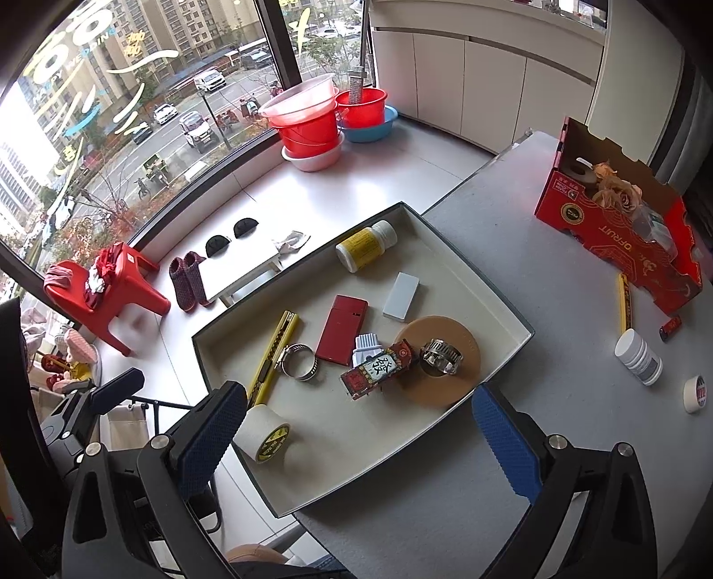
**Question:** After turning this image a quarter turn counterclockwise, is the white tape roll below or above the white block at (401, 291)?
A) below
B) above
**Answer:** A

**Question:** Does moving the white tape roll a short way to the left in the image take it farther from the brown disc?
A) yes
B) no
**Answer:** A

